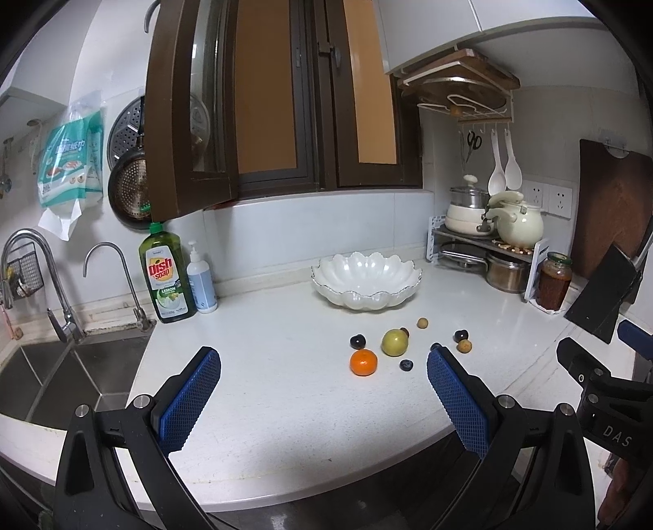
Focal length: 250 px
Left/right direction to push the orange at column 363, row 361 to the green bottle: left.
direction to move the white scalloped bowl at column 359, row 282 to reach the green bottle, left or right: left
the on-screen vertical direction for getting the green bottle to the orange at column 363, row 361 is down
toward the orange at column 363, row 361, the camera-relative depth direction for the white scalloped bowl at column 359, row 282: closer
